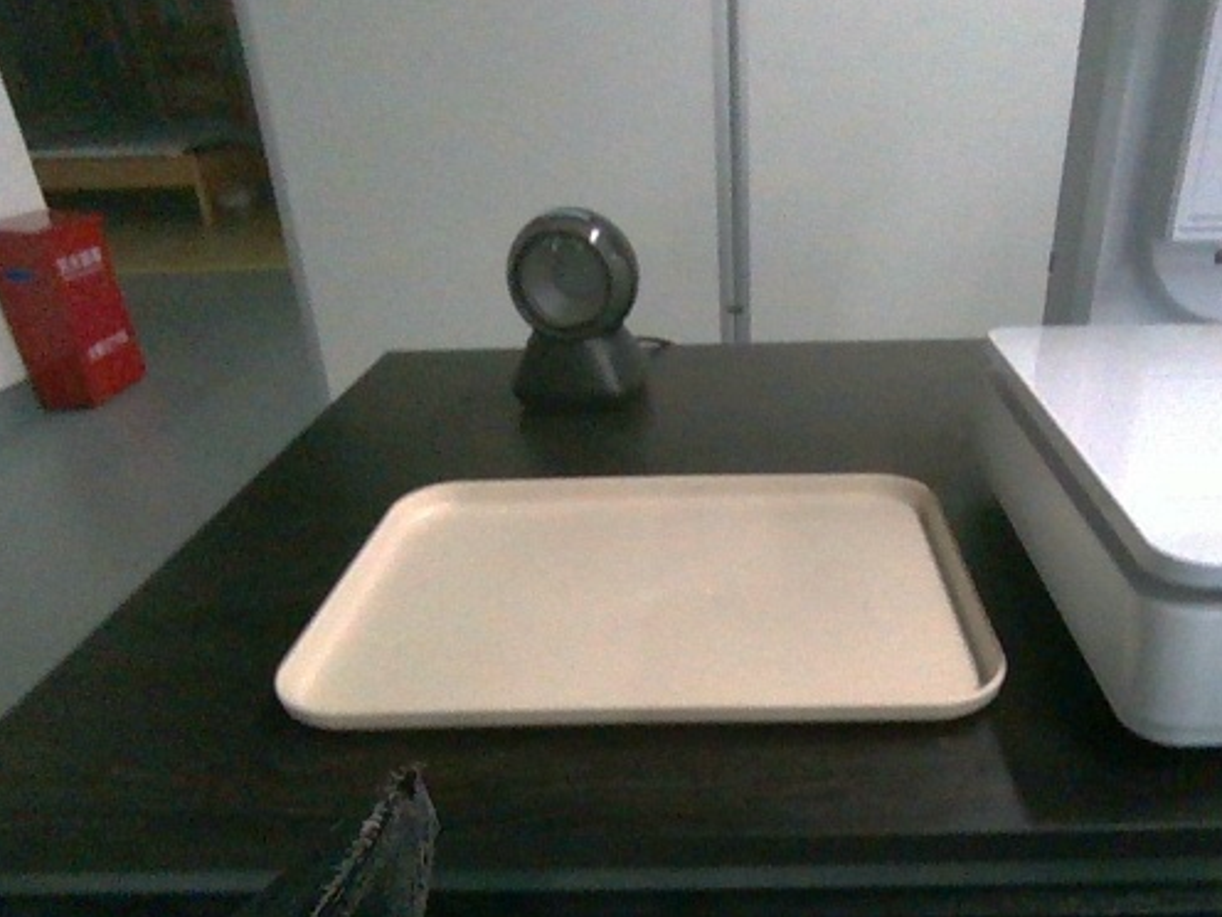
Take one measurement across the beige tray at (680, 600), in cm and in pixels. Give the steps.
Actual size ≈ 30.4 cm
Opposite edges: (325, 606), (977, 595)
Size in the image = sqrt((977 - 325)^2 + (606 - 595)^2) = 652 px
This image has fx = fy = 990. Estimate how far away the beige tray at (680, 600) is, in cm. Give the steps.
Depth = focal length * actual size / size in the image = 990 * 30.4 / 652 = 46.2 cm
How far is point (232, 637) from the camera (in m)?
0.463
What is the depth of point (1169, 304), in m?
0.625
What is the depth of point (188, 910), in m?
0.355
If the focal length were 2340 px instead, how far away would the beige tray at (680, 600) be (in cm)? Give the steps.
Depth = focal length * actual size / size in the image = 2340 * 30.4 / 652 = 109.1 cm
